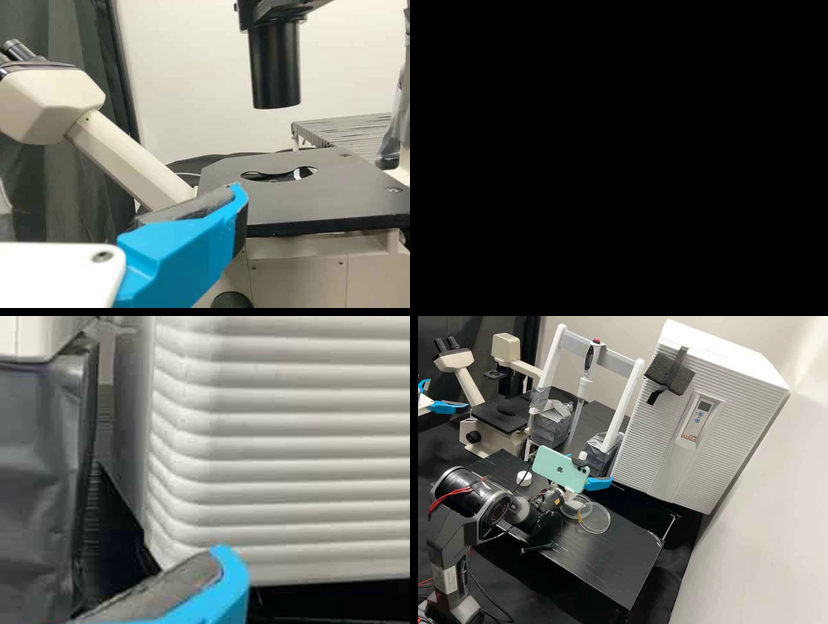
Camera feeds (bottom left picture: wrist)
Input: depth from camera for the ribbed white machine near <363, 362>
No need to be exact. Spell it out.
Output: one hundred ninety millimetres
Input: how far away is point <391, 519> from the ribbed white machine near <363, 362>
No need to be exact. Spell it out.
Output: fifty-five millimetres
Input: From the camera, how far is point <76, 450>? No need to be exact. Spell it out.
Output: two hundred one millimetres
